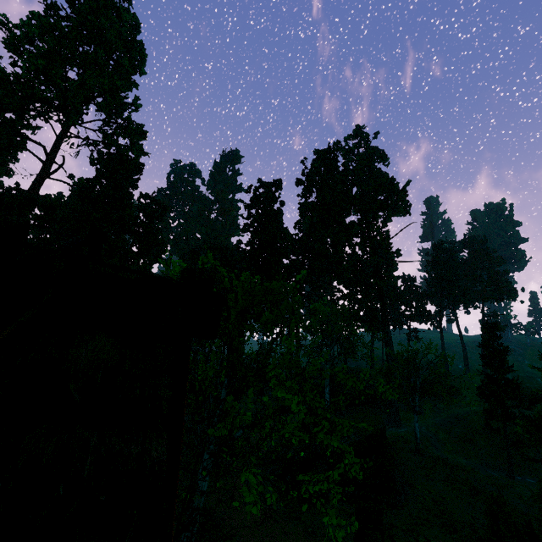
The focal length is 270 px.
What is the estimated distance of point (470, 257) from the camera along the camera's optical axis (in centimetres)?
6694

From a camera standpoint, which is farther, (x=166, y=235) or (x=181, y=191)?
(x=181, y=191)

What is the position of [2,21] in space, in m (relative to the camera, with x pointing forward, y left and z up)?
(30.67, 30.34, 28.23)

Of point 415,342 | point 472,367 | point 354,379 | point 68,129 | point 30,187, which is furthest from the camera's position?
point 472,367

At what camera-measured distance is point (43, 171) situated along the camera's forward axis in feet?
107

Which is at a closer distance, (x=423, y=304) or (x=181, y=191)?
(x=423, y=304)

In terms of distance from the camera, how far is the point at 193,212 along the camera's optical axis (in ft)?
246

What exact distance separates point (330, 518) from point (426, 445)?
3654 cm

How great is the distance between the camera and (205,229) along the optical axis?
67.6 m

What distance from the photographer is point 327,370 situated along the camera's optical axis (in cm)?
1053

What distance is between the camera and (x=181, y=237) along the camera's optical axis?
68.6 meters

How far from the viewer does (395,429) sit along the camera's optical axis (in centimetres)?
3575

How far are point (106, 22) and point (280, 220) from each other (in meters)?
32.7

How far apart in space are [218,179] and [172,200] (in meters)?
14.8

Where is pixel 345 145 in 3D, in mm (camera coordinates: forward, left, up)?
(58281, -16118, 27046)

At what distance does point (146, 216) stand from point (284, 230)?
20794 mm

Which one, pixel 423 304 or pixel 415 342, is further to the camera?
pixel 423 304

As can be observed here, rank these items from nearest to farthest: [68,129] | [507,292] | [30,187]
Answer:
[30,187] < [68,129] < [507,292]

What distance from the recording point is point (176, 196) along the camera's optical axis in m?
78.1

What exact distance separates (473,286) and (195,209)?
72.5 m

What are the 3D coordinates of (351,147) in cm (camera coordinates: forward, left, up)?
(5444, -1625, 2475)

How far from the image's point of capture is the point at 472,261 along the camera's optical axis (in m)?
66.6

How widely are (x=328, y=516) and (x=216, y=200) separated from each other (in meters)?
78.7
